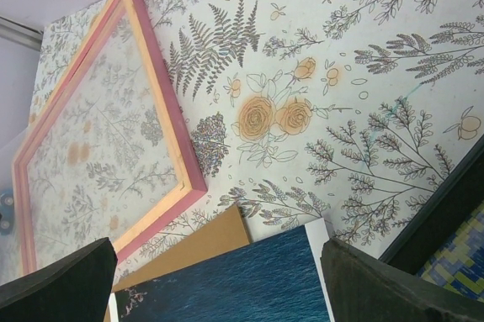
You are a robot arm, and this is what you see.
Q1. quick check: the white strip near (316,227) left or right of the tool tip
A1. right

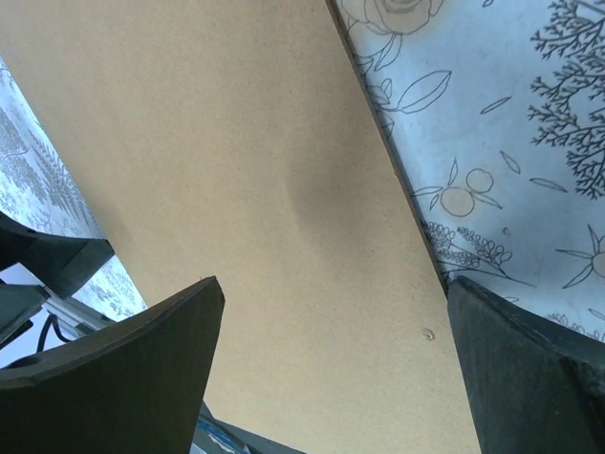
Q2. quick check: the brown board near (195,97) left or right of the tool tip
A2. left

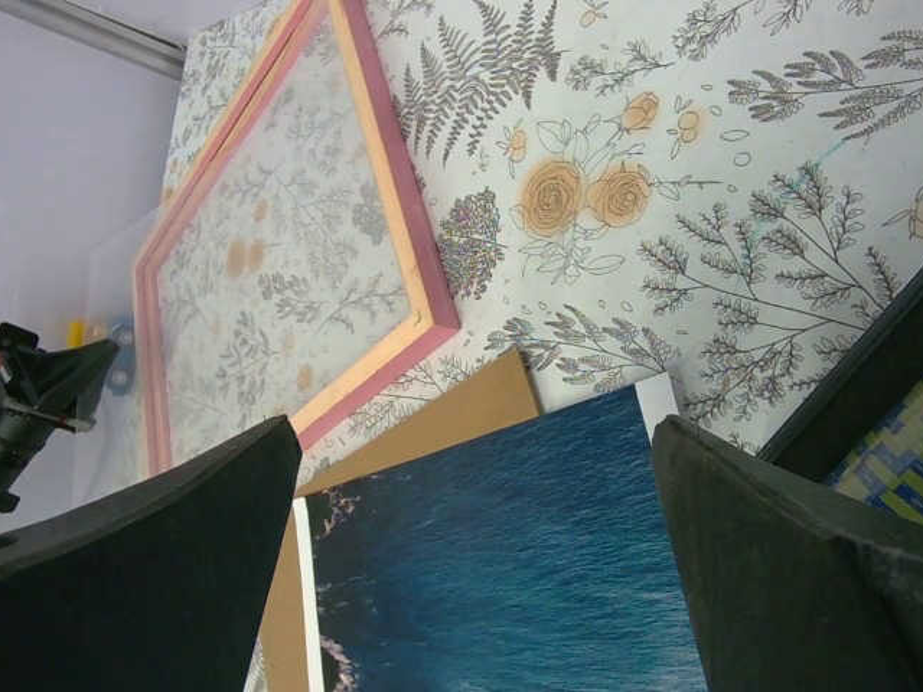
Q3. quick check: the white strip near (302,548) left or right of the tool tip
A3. left

